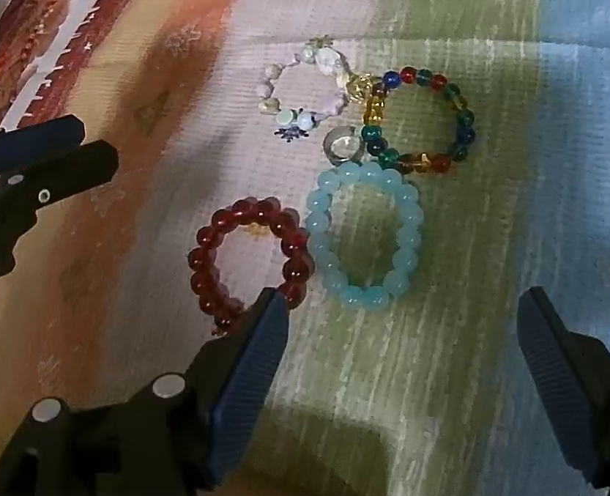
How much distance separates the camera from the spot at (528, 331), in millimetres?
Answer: 105 mm
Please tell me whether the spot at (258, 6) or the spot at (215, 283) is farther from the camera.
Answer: The spot at (258, 6)
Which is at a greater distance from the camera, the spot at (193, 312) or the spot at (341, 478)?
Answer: The spot at (193, 312)
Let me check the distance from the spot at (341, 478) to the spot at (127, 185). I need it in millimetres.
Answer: 228 mm
